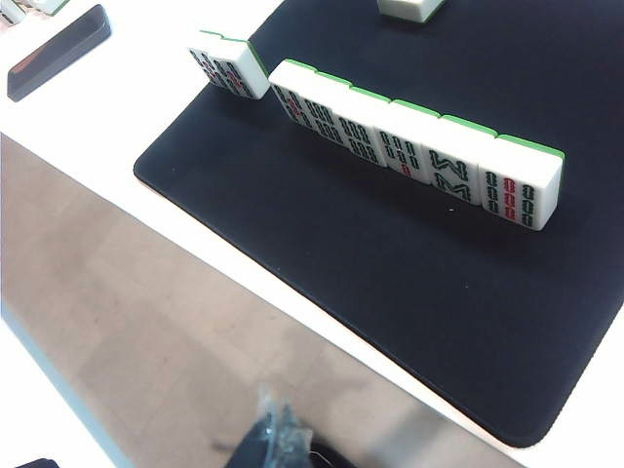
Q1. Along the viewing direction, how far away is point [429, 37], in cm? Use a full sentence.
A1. From the viewpoint of this photo, point [429, 37] is 33.4 centimetres away.

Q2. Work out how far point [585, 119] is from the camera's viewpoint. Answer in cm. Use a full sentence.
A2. Point [585, 119] lies at roughly 25.6 centimetres from the camera.

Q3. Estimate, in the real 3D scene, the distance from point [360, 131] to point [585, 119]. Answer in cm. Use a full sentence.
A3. The distance from point [360, 131] to point [585, 119] is 12.9 centimetres.

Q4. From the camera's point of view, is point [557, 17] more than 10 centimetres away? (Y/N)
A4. Y

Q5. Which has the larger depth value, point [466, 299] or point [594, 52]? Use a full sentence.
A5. In terms of distance to the camera, between point [466, 299] and point [594, 52] the larger belongs to point [594, 52].

